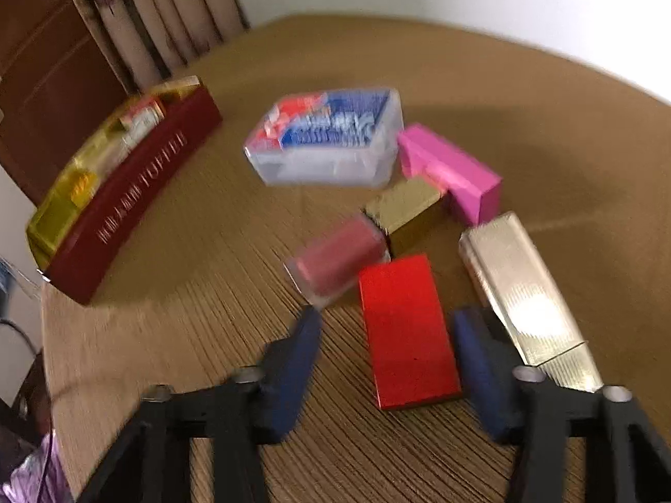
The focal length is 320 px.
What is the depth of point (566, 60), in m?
0.250
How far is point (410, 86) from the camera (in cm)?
24.8
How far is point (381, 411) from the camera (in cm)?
11.1
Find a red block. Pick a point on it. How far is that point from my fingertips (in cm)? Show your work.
Where the fingertips would meet: pixel (386, 321), depth ≈ 12.9 cm
Red block: pixel (412, 357), depth ≈ 10.2 cm
Forward = object depth - fingertip depth = 10.2 - 12.9 = -2.7 cm
Right of the fingertips ≈ 0.9 cm
Down from the fingertips ≈ 0.5 cm
Straight-line distance = √(forward² + right² + down²) = √((-2.7)² + 0.9² + 0.5²) = 2.9 cm
